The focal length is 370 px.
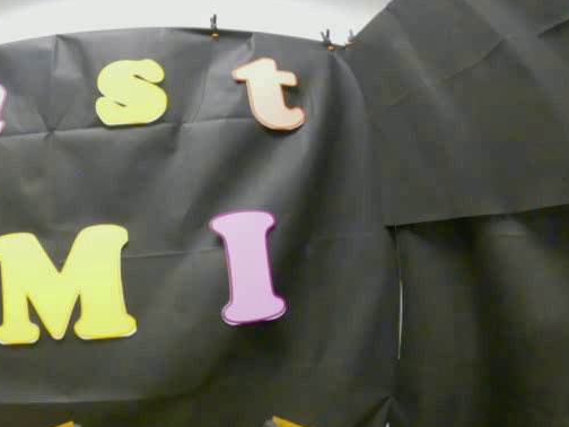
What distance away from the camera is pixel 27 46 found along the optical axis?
88.4cm

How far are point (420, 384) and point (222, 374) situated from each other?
1.848 ft

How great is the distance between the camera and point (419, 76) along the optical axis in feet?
3.25

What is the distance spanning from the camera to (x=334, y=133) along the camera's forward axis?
122.0cm

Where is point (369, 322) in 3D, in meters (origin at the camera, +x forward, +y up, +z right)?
(1.017, -0.340, 0.265)

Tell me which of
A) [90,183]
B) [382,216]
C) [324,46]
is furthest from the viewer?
[324,46]

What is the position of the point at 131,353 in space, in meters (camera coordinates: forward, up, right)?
(0.749, -0.371, -0.351)

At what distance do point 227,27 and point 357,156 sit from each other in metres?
0.78

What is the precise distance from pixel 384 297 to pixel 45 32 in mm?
1496

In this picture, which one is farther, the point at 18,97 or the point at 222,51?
the point at 222,51

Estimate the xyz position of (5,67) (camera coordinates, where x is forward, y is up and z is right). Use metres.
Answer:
(0.829, 0.598, -0.798)

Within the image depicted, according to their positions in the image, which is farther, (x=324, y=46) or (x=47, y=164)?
(x=324, y=46)

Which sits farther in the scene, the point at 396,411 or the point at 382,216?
the point at 382,216

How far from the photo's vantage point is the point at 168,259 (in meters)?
0.88

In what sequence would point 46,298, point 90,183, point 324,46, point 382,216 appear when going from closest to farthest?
point 46,298 → point 90,183 → point 382,216 → point 324,46

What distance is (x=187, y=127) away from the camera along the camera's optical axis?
1053 millimetres

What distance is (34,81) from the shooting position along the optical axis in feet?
2.84

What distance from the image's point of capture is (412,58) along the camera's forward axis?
1.01 metres

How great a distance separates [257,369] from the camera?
2.840ft

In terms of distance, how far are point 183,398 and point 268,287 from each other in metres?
0.38

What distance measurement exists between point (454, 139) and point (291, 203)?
513 millimetres

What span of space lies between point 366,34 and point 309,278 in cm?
107.3

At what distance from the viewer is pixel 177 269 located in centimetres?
87.3
